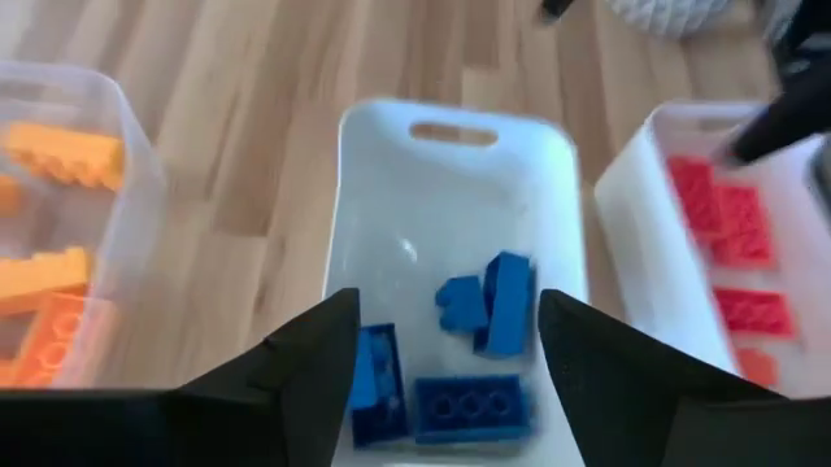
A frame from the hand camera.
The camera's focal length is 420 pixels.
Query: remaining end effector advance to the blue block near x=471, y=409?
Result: 0.101 m
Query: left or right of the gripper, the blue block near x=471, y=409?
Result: right
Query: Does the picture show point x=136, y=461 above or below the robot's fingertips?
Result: below
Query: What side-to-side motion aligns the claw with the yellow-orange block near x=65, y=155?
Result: left 0.226 m
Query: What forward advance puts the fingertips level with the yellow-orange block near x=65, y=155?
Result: 0.158 m
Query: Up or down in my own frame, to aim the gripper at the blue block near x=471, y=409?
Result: down
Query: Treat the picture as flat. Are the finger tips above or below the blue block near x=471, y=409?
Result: above
